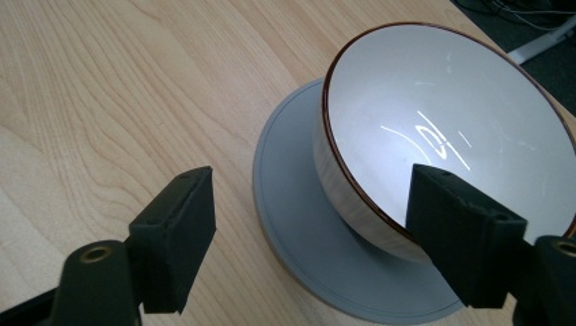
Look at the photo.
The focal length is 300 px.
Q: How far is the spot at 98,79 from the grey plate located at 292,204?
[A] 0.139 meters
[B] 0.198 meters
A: A
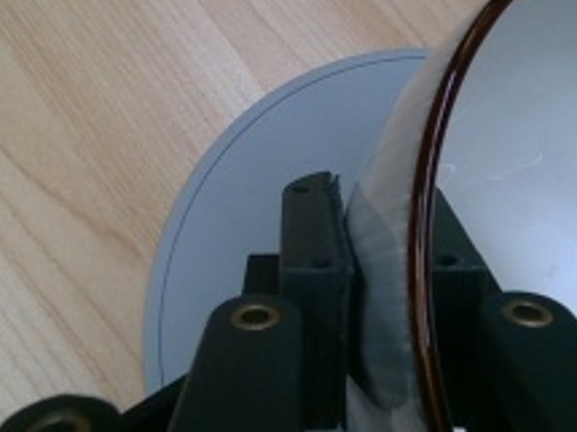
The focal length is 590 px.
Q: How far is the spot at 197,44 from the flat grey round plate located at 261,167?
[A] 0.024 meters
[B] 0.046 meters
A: B
